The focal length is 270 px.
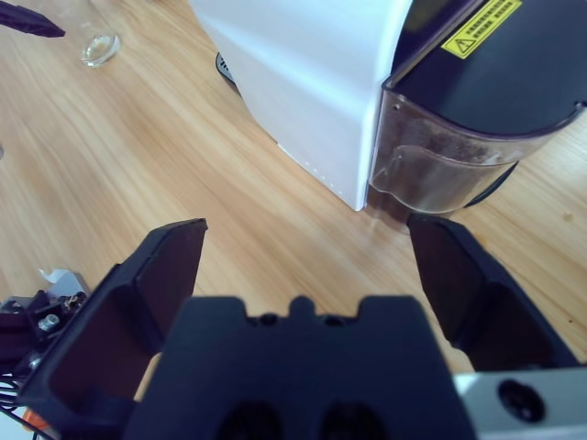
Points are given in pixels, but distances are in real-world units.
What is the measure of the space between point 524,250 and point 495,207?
4.7 centimetres

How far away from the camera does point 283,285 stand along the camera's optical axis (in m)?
0.279

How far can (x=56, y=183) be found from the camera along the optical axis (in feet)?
1.196

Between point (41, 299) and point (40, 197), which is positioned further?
point (40, 197)

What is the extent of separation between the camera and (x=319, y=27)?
0.125m

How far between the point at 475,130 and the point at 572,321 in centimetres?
23.5

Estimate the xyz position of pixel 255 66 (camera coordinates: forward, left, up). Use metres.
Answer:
(0.205, 0.034, 0.126)

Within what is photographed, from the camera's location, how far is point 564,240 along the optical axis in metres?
0.247

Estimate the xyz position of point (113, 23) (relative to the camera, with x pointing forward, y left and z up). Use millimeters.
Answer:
(440, 312, 350)

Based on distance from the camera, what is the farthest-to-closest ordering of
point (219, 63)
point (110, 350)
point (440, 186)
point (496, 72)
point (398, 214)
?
point (219, 63) > point (398, 214) > point (440, 186) > point (496, 72) > point (110, 350)

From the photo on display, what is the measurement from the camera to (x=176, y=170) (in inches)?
13.29

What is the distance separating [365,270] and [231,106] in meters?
0.266

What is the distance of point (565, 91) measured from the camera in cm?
10.8

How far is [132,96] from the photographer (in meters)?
0.385

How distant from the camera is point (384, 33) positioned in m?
0.105

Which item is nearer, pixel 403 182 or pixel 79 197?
pixel 403 182

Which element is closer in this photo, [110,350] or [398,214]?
[110,350]

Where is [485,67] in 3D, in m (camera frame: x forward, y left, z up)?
(0.117, -0.081, 0.073)

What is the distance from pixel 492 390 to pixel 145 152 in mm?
409

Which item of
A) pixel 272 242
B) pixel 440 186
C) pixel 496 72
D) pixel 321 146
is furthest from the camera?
pixel 272 242

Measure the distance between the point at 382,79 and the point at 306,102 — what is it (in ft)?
0.223

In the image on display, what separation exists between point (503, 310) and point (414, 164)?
0.104 m

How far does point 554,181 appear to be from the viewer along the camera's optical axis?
0.262 metres
